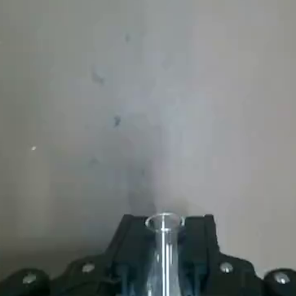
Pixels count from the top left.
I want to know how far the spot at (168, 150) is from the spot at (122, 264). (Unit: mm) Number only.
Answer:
123
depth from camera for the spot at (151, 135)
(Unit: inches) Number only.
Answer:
8.9
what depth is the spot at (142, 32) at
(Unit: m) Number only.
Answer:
0.231
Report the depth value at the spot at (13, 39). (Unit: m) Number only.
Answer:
0.228
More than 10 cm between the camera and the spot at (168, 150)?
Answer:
Yep.
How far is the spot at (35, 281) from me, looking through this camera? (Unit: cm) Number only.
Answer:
9.9
